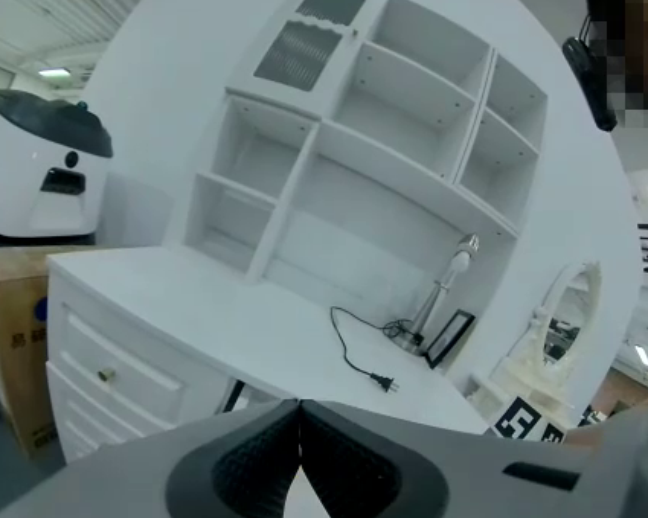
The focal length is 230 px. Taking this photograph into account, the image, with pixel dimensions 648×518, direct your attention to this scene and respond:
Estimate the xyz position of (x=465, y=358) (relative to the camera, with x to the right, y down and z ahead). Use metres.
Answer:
(0.662, 0.439, 0.924)

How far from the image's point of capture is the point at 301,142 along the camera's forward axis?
29.52 inches

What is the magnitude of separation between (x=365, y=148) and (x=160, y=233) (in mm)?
856

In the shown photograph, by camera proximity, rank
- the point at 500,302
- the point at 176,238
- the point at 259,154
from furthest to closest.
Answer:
the point at 500,302 → the point at 259,154 → the point at 176,238

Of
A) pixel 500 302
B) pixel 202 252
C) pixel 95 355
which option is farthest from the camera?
pixel 500 302

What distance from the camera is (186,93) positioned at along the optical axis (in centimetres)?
78.8

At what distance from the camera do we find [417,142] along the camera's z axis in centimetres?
83.3

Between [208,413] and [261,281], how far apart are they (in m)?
0.513

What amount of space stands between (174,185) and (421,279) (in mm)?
1073

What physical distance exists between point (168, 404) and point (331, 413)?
0.340 metres

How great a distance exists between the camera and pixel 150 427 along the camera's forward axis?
26.4cm

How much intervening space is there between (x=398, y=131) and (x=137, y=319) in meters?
0.975

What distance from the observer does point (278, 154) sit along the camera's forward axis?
0.813m

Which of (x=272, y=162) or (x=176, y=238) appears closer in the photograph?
(x=176, y=238)

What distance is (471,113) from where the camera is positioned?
0.611m

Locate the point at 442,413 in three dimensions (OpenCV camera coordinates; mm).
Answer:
(260, 316, 399)

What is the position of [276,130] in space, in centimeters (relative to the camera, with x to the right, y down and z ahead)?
(-14.8, -43.3, 71.6)

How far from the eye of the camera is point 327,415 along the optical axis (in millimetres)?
83

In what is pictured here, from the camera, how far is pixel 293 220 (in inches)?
33.28

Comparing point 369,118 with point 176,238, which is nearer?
point 176,238

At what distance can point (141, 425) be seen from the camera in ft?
0.862

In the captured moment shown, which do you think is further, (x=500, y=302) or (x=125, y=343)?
(x=500, y=302)

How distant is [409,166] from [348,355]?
1.729ft
